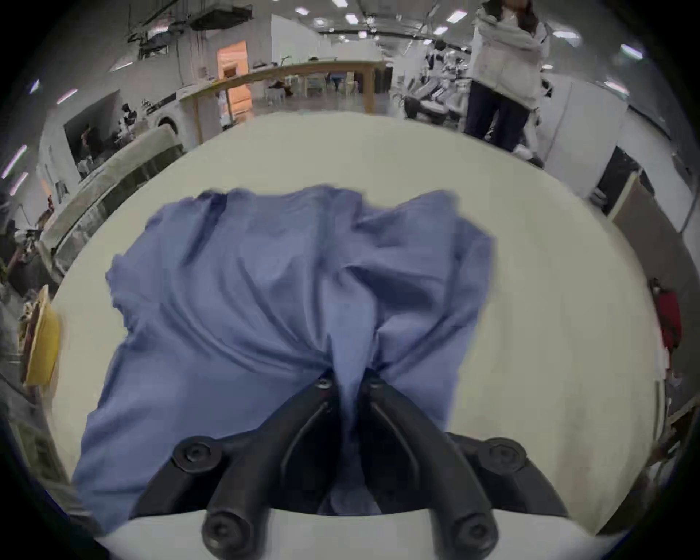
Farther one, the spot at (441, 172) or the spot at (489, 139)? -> The spot at (489, 139)
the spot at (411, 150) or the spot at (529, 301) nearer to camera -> The spot at (529, 301)
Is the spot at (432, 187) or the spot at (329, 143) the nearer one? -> The spot at (432, 187)
